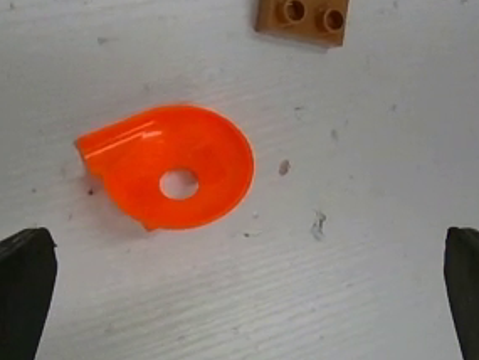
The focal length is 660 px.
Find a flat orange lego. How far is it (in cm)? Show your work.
Pixel: (168, 167)
Edge pixels: (107, 194), (246, 140)
Span in the image = √((246 - 107)² + (194 - 140)²) = 149 px
True span ≈ 4.7 cm
Depth = focal length · true span / span in the image = 660 · 4.7 / 149 = 20.8 cm
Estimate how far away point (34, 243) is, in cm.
14.0
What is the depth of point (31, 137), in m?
0.203
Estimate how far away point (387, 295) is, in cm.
27.1
